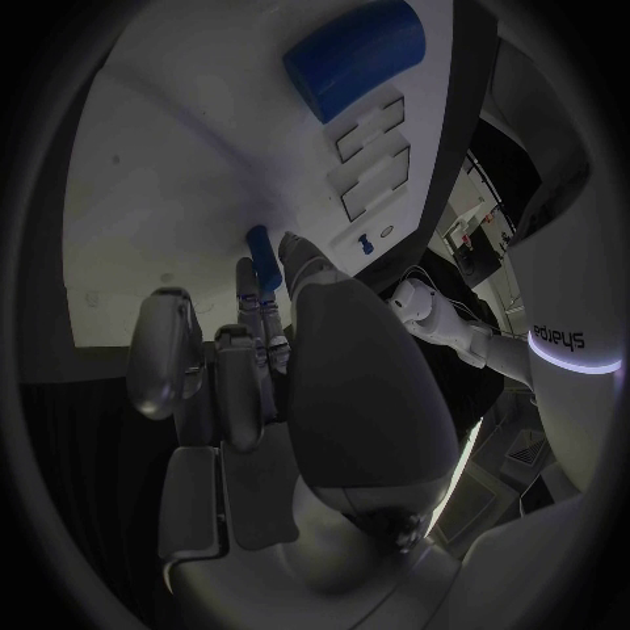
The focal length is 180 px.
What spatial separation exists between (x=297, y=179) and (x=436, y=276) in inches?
51.28

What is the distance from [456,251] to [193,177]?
1665mm

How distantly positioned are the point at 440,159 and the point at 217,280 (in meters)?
0.28

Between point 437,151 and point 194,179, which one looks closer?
point 194,179

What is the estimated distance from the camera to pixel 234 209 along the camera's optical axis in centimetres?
9.5

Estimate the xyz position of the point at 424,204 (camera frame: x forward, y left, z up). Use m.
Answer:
(0.227, -0.182, 0.142)

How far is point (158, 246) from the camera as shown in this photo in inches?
3.16

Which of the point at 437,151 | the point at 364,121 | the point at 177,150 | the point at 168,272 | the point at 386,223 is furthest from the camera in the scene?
the point at 386,223

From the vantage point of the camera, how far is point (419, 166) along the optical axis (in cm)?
14.9

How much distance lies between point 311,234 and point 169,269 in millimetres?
133

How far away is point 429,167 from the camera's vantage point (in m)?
0.16

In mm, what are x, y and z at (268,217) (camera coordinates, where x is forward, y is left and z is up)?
(115, 30, 55)

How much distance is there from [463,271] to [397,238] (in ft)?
4.49

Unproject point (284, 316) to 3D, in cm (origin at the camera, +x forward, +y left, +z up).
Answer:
(34.3, 5.2, -0.4)

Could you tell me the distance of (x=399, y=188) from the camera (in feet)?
0.56

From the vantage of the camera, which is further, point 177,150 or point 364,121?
point 364,121

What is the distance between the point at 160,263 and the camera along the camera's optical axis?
0.299ft

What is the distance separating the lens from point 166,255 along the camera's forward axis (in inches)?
3.52

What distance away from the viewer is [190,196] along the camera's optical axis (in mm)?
72

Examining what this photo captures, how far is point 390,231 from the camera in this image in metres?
0.24

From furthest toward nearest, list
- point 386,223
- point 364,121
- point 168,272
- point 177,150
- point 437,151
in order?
point 386,223 > point 437,151 > point 168,272 > point 364,121 > point 177,150

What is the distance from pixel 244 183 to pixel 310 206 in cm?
7.0
